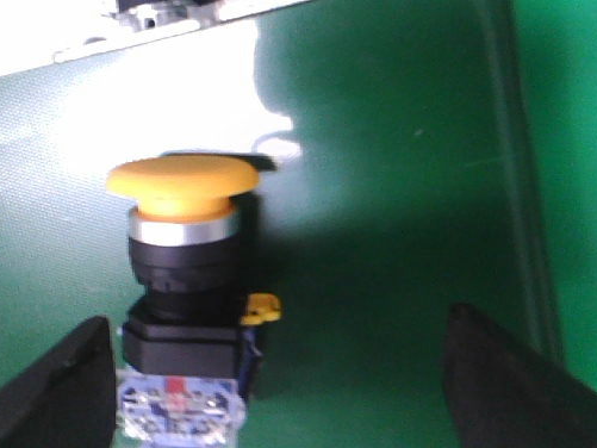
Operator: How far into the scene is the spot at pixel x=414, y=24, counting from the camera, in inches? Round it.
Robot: The camera is 6 in from the spot at pixel x=414, y=24.
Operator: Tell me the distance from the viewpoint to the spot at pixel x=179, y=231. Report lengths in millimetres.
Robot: Looks like 142 mm.
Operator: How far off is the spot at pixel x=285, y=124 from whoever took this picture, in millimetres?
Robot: Around 165 mm.
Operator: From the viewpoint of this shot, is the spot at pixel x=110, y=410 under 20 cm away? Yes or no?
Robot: yes
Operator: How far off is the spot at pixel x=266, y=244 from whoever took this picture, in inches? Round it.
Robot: Around 7 in.
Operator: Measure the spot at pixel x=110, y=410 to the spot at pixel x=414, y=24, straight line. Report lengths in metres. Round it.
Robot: Roughly 0.12 m.
